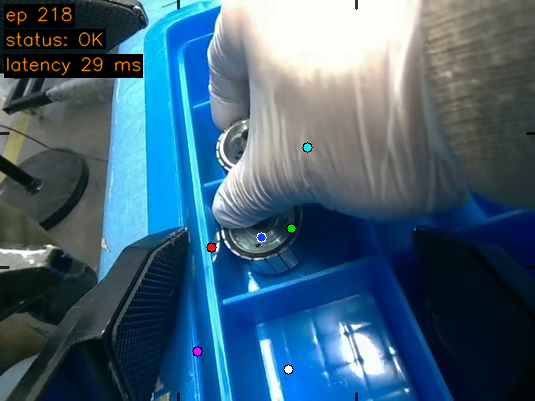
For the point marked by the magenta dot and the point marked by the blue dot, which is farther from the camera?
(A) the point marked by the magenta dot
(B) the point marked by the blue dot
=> (B) the point marked by the blue dot
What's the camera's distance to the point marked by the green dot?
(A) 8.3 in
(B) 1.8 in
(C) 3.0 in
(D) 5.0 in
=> (D) 5.0 in
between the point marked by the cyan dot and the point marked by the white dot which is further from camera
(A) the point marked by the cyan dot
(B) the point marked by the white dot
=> (B) the point marked by the white dot
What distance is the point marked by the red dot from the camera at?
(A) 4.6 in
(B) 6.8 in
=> (A) 4.6 in
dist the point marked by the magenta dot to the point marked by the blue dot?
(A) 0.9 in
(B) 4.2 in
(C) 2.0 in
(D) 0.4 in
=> (C) 2.0 in
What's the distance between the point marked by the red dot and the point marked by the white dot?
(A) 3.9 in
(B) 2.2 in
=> (B) 2.2 in
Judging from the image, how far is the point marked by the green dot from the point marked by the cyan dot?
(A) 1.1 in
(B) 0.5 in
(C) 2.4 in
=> (C) 2.4 in
